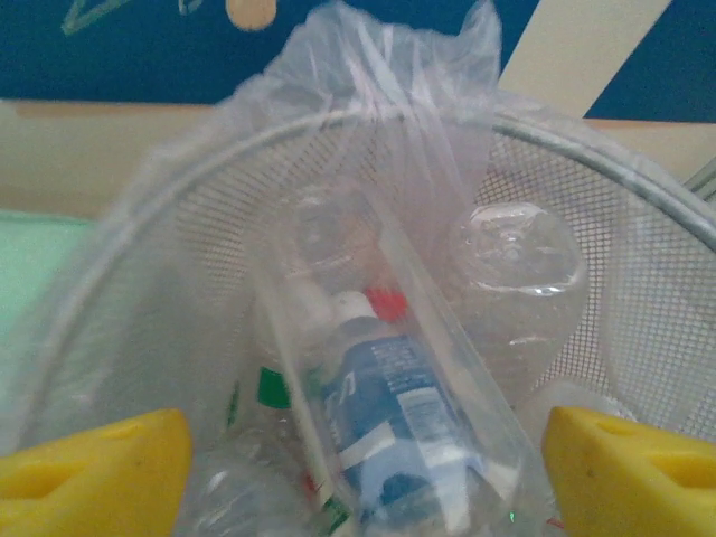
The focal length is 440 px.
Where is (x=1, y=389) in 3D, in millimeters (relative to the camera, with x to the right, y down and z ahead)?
(-83, 28, 101)

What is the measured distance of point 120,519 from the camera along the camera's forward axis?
7.0cm

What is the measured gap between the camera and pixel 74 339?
11.8 centimetres

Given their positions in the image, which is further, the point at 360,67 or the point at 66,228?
the point at 66,228

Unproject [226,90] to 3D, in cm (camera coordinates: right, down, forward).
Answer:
(-11.1, -14.9, 36.7)

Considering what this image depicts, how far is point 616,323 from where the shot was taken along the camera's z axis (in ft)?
0.696

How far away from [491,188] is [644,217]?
67 millimetres

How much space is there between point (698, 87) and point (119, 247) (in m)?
0.579

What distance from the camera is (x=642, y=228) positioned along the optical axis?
0.190m

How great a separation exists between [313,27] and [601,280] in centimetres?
17.0

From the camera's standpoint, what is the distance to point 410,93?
183 millimetres

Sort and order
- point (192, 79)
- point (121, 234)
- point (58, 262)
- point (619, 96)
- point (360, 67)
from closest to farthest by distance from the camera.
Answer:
point (121, 234) → point (360, 67) → point (58, 262) → point (192, 79) → point (619, 96)

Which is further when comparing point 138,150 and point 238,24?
point 138,150

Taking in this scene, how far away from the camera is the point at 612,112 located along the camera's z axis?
0.473 m

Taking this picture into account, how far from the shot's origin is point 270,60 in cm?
35.3

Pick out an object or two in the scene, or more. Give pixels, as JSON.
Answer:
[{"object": "blue-labelled bottle", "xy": [397, 414]}, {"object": "clear bag liner", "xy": [380, 78]}]

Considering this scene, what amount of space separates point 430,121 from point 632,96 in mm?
389

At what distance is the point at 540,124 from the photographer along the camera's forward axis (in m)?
0.190
